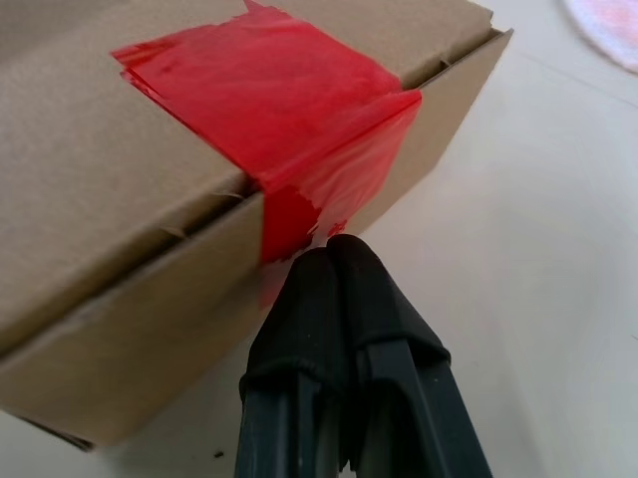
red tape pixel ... [268, 99]
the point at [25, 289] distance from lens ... 5.2 cm
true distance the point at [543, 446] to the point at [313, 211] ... 9.1 cm
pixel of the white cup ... white cup not visible
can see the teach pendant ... no
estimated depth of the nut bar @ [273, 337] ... no nut bar in this image
